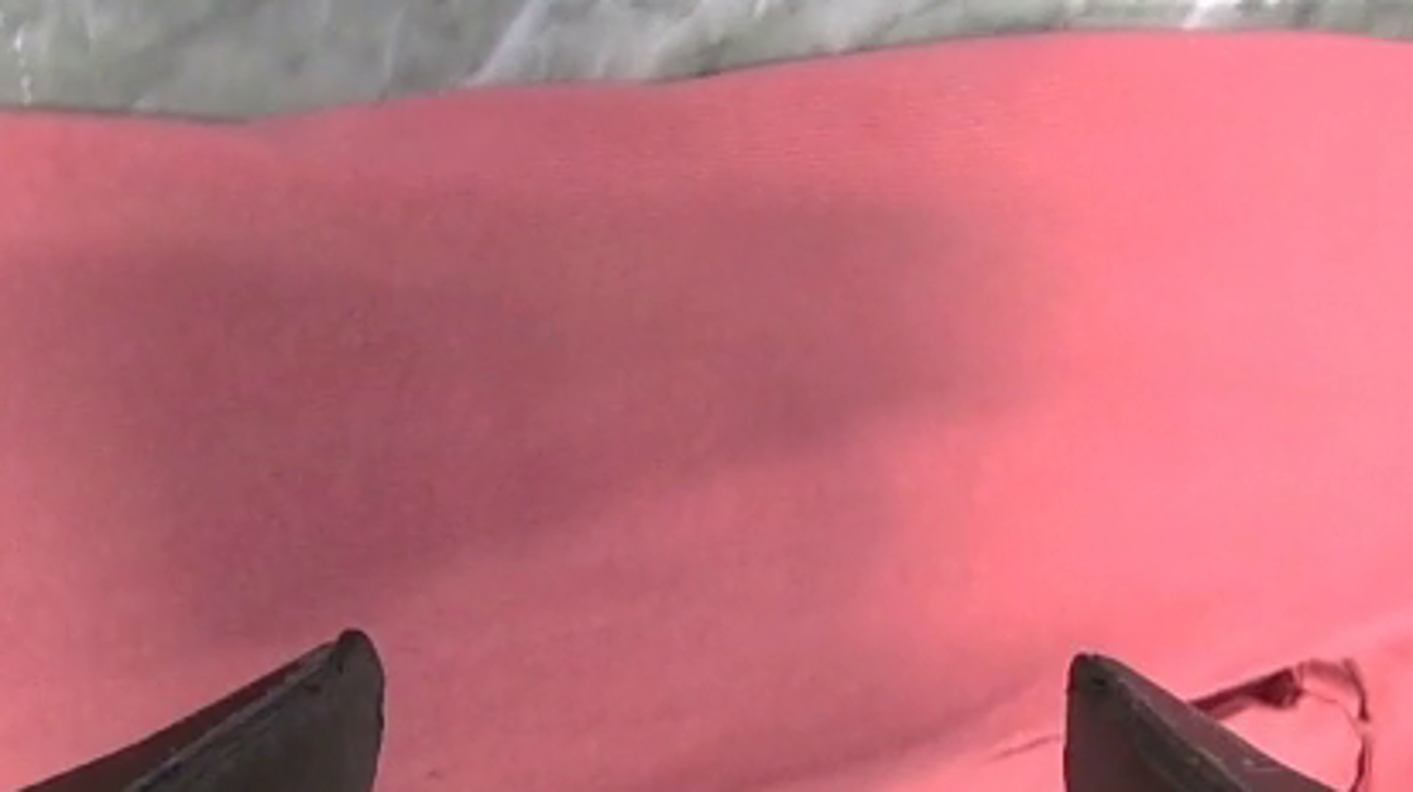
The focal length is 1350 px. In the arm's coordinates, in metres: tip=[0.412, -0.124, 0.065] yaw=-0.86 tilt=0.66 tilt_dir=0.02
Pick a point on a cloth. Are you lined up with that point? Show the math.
Cloth: pixel (725, 426)
Spot straight below the gripper: (578, 524)
Gap right in the picture ≈ 0.022 m
Gap up in the picture ≈ 0.013 m
Picture right, in the arm's axes = (cos(yaw), sin(yaw)) = (cos(-0.86), sin(-0.86)) = (0.652, -0.758)
Picture up, in the arm's axes = (-sin(yaw), cos(yaw)) = (0.758, 0.652)
Move = gap right · picture right + gap up · picture up = 0.022 · (0.652, -0.758) + 0.013 · (0.758, 0.652) = (0.024, -0.008) m
Goal = tip + move = (0.412, -0.124) + (0.024, -0.008) = (0.436, -0.132) m
Length of the move = √(0.024² + (-0.008)²) = 0.025 m
Lined up (within 0.02 m)? 0.025 ≥ 0.02, so no
